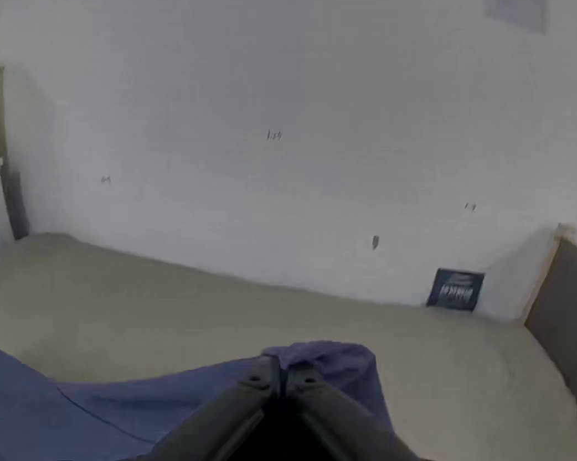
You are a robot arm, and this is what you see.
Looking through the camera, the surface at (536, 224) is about 35 inches away.
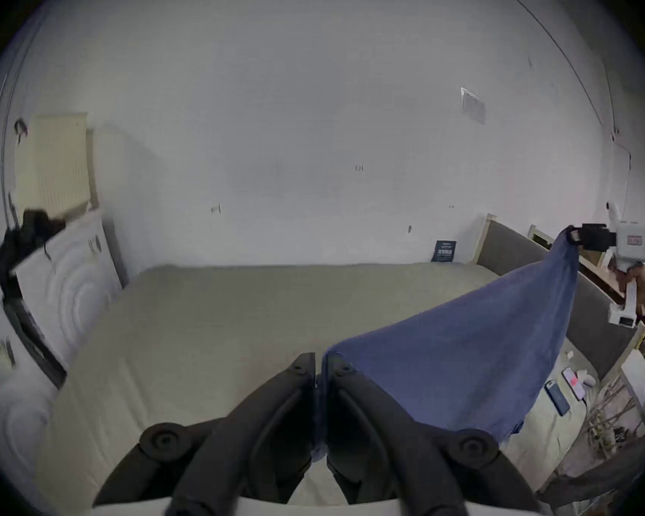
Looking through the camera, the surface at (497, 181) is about 42 inches away.
